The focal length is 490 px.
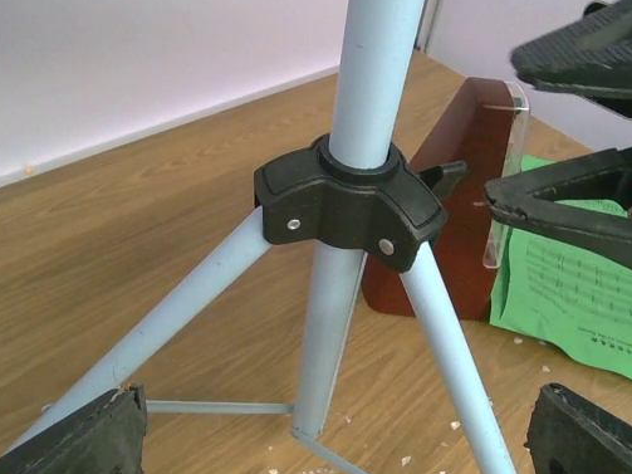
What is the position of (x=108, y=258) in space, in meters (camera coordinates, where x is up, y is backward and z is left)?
(-0.019, -0.440, 0.183)

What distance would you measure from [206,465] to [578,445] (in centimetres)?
30.3

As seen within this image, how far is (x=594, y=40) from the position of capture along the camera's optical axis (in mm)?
130

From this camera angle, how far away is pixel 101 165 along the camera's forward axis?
52.3cm

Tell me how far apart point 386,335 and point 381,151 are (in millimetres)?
286

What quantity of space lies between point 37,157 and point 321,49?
0.394 m

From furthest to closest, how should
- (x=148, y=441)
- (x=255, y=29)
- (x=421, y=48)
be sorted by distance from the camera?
(x=421, y=48), (x=255, y=29), (x=148, y=441)

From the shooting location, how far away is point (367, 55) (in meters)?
0.126

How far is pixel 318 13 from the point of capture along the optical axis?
65.8 cm

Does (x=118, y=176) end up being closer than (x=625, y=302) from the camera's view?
No

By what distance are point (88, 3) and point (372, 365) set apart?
0.419 metres

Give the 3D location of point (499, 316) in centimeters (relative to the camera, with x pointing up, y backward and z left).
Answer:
(-6.7, -41.2, -15.6)

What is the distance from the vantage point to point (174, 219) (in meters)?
0.481

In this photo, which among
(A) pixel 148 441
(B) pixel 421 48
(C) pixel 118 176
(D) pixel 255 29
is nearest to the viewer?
(A) pixel 148 441

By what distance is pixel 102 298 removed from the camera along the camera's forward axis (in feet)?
1.347

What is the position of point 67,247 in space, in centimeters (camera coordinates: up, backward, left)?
(-0.9, -44.4, 22.2)

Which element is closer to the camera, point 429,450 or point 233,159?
point 429,450

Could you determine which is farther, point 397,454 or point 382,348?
point 382,348

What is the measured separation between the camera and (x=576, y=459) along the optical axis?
75mm

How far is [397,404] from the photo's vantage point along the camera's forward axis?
1.211 ft

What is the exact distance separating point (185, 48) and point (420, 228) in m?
0.497

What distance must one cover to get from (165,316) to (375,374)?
25.4cm

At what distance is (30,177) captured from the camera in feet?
1.642
